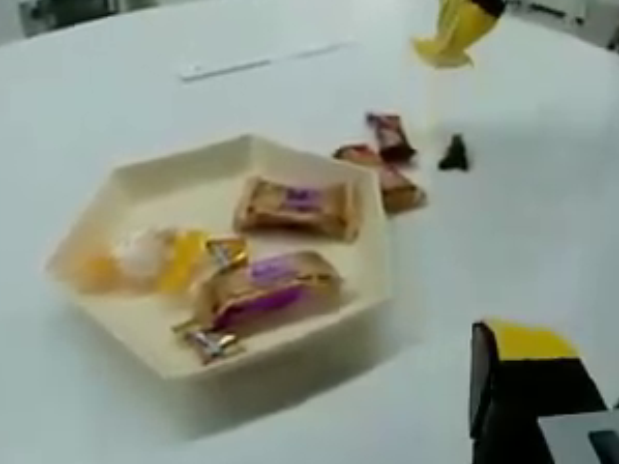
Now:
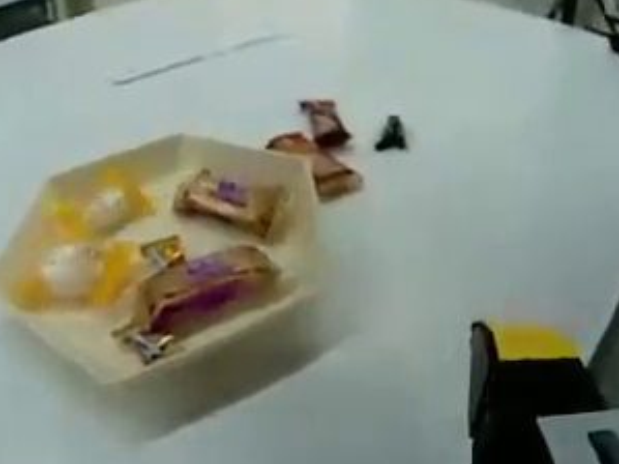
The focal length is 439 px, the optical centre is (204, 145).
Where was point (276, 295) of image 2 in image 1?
[338, 303]
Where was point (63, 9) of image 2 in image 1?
[124, 1]
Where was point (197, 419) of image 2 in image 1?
[253, 419]
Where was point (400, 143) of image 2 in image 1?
[463, 163]
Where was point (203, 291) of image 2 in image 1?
[268, 293]
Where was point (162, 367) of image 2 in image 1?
[224, 366]
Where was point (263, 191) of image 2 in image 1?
[329, 200]
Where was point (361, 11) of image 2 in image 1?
[426, 27]
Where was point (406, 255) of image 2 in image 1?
[464, 274]
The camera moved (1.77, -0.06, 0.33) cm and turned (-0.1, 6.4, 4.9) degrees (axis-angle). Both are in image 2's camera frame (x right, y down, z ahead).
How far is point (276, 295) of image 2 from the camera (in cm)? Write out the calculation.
Same point in image 1: (338, 303)
Lens distortion: too large to triangulate
Depth by eye ≈ 23.3 cm
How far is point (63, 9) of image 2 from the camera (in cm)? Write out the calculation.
Same point in image 1: (124, 1)
Lens distortion: too large to triangulate
Depth by eye ≈ 302.9 cm
